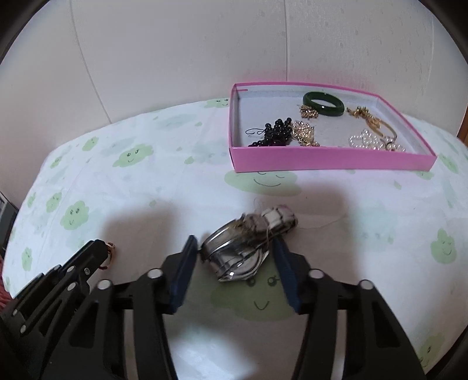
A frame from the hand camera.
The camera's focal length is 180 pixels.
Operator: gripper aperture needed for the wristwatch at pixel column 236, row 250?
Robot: About 3.3 cm.
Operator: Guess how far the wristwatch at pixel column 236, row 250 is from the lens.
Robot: I'd estimate 10.9 cm.
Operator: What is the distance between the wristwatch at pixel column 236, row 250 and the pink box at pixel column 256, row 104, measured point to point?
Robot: Straight line: 23.4 cm.
